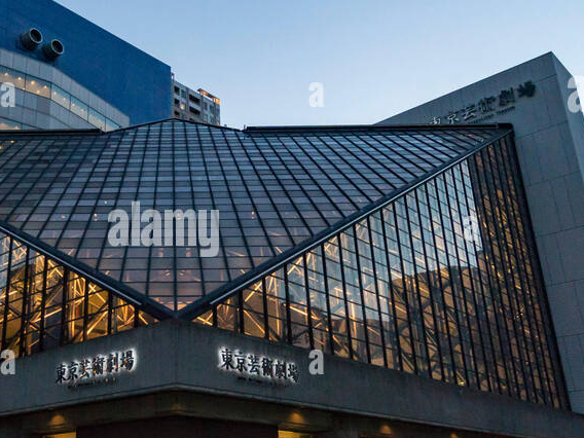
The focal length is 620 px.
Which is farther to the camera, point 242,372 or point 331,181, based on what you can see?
point 331,181

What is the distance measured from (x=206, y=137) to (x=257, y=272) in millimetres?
26468

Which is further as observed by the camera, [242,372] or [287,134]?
[287,134]

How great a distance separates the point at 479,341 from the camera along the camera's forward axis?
4185cm

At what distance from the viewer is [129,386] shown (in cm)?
2145

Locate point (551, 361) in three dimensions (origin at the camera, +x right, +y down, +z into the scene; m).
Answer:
(18.86, 10.86, 50.44)

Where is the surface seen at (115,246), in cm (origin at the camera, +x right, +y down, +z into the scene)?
(-803, 122, 2738)

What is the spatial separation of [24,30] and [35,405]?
209 feet

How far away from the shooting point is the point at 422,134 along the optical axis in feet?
194

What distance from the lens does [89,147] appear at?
45.2 meters

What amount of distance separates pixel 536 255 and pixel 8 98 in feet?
180

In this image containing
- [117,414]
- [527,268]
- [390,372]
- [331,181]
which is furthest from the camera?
[527,268]

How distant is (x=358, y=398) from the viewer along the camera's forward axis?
2822 cm

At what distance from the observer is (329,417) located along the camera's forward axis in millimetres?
28176

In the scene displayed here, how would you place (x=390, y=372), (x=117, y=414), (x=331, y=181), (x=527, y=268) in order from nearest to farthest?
(x=117, y=414), (x=390, y=372), (x=331, y=181), (x=527, y=268)

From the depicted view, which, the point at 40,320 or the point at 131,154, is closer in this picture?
the point at 40,320

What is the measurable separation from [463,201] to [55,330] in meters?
32.7

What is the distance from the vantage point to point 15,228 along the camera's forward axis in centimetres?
2869

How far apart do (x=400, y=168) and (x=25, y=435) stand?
3030 cm

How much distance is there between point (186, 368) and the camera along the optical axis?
21262 millimetres

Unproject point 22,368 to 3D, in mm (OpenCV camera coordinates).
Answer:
(-11431, 6353, 24365)

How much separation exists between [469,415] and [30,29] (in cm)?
6664

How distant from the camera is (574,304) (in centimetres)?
5302
